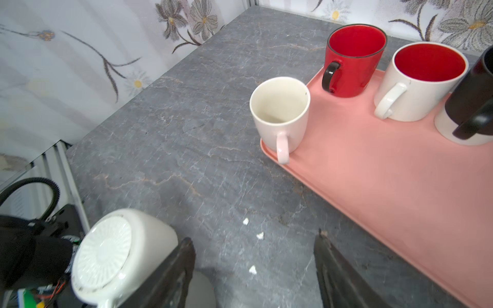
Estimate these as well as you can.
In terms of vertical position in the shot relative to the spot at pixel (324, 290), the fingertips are further up.
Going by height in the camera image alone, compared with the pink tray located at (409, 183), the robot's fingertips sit lower.
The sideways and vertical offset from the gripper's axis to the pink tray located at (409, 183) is 22.5 centimetres to the right and 6.6 centimetres down.
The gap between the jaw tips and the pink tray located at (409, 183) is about 27.1 centimetres.
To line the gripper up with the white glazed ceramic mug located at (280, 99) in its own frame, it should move 4.6 centimetres to the right and 2.8 centimetres up.
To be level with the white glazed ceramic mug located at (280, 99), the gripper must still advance 21.4 centimetres.
